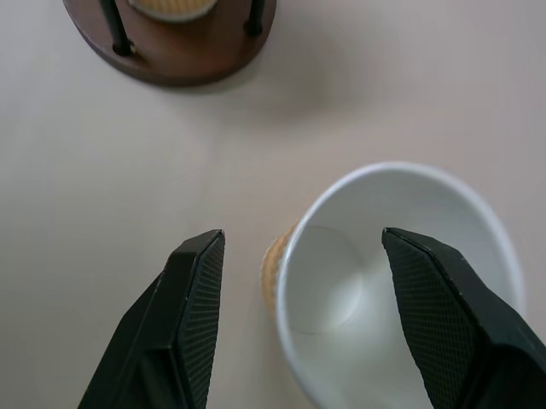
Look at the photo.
Checking: how far is the spot at (124, 137) from my camera right now? Tell me briefly. Around 15.8 centimetres.
the camera and the spot at (261, 143) more than 9 centimetres apart? Yep
How far does the camera sit from the spot at (173, 204)? Tell me briefly. About 15.7 centimetres.
What's the distance from my viewpoint to the spot at (149, 98)? Tell me briefly. Around 16.4 centimetres.
Say how far the spot at (257, 164) is from the spot at (261, 143). Tell me briefly. Straight line: 1.1 centimetres.
